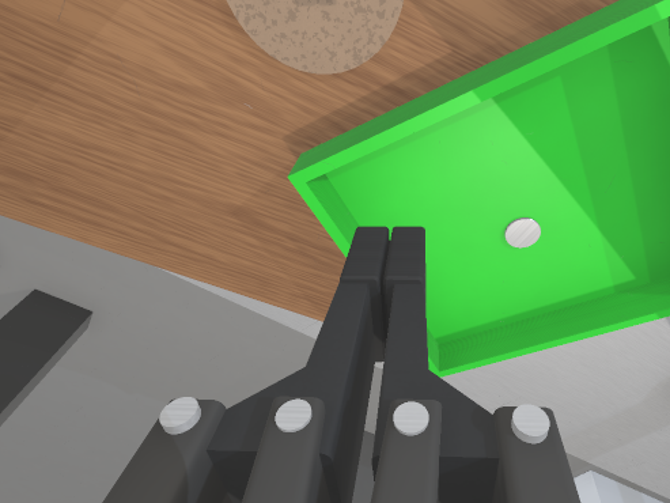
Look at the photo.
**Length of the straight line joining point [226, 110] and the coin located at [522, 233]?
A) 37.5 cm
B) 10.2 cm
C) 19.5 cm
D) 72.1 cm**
C)

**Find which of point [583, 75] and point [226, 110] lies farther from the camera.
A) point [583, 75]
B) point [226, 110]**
B)

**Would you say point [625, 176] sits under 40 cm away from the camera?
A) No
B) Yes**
B)

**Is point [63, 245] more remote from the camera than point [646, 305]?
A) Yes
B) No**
A)

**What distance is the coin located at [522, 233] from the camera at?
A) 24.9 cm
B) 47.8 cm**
A)

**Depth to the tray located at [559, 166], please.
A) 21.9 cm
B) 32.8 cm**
A)

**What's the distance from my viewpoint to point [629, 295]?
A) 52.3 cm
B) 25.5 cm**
B)

